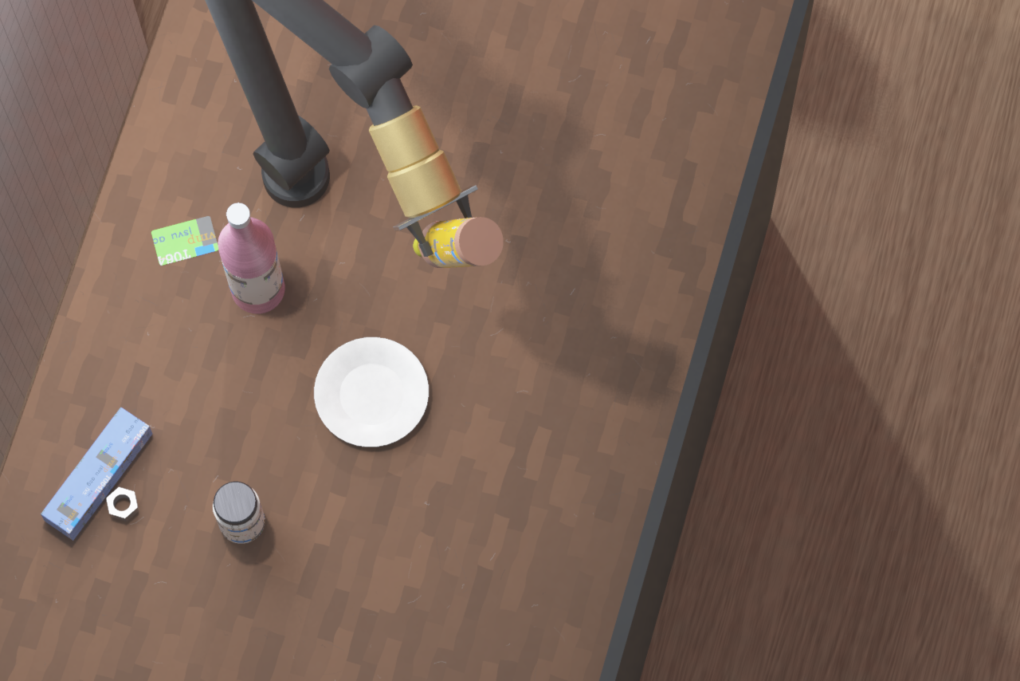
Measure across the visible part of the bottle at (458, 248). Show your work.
Actual span ≈ 6.0 cm
Edge pixels: (456, 220), (460, 266)
Apparent span = √((460 - 456)² + (266 - 220)²) = 46 px
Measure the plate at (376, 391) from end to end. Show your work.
Actual span ≈ 15.8 cm
Edge pixels: (314, 391), (428, 391)
Apparent span = 428 - 314 = 114 px
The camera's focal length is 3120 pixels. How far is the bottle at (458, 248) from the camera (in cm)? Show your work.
Distance from the camera = focal length · actual span / apparent span = 3120 · 6.0 / 46 = 407.0 cm
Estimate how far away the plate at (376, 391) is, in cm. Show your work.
Distance from the camera = focal length · actual span / apparent span = 3120 · 15.8 / 114 = 432.4 cm
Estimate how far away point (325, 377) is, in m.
4.331
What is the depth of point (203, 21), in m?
4.515
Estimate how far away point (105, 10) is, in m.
5.142
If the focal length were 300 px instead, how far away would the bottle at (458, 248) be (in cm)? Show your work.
Distance from the camera = focal length · actual span / apparent span = 300 · 6.0 / 46 = 39.1 cm
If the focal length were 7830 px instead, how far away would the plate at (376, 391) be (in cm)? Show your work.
Distance from the camera = focal length · actual span / apparent span = 7830 · 15.8 / 114 = 1085.2 cm
